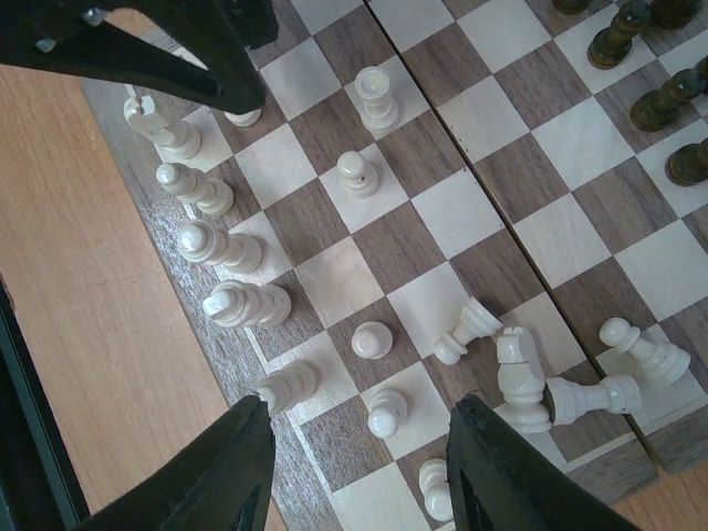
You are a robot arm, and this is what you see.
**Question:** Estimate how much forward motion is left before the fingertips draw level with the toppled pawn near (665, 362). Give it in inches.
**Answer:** 2.1in.

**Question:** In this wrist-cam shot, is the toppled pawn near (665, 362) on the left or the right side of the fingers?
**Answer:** Right.

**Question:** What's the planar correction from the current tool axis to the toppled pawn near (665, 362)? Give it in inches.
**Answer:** 4.3in to the right, 1.0in down.

